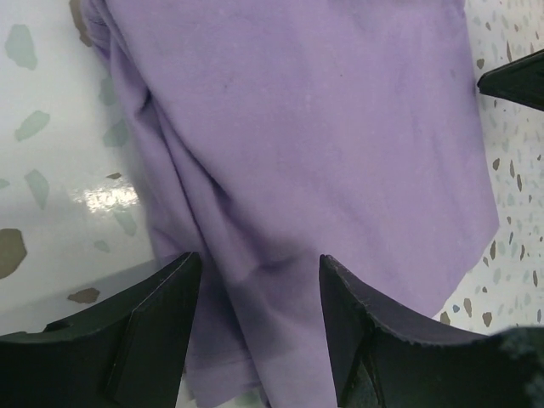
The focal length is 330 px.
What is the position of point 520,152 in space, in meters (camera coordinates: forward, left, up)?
(0.391, -0.290, 0.065)

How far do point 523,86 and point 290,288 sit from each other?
0.755 ft

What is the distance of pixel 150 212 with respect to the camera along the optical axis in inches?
5.98

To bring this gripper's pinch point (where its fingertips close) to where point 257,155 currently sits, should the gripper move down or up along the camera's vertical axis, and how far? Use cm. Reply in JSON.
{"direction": "up", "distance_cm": 4.9}

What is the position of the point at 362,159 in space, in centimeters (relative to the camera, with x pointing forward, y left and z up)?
(20.8, -5.3, 3.0)

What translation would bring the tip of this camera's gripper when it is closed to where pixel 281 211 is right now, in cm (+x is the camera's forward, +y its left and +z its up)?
(2.2, -1.0, 2.2)

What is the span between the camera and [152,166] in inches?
5.57

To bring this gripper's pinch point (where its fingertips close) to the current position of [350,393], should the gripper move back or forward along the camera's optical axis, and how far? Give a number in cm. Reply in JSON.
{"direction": "back", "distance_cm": 5.8}

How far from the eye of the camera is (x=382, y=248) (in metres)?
0.22

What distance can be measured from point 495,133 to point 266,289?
33.2cm

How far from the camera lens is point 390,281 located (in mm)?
228

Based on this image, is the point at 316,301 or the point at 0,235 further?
the point at 316,301

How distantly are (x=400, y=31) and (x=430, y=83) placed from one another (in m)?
0.04

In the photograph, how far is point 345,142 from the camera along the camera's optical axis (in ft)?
0.65

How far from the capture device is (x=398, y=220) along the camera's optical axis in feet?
0.77

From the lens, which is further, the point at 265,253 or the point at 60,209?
the point at 265,253

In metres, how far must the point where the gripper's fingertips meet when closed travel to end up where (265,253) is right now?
0.02

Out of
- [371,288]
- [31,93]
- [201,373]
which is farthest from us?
[201,373]

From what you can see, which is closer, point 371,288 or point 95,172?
point 371,288

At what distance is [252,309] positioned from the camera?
0.531 ft

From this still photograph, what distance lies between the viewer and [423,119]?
244 millimetres

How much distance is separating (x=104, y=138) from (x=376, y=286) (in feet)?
0.59

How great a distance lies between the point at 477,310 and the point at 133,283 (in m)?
0.31

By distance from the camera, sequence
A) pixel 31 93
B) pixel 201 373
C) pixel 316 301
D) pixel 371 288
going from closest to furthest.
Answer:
1. pixel 371 288
2. pixel 31 93
3. pixel 201 373
4. pixel 316 301

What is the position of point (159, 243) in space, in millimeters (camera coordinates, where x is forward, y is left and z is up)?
(152, 54, -17)

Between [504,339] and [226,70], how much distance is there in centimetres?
14.9

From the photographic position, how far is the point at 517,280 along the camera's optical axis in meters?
0.37
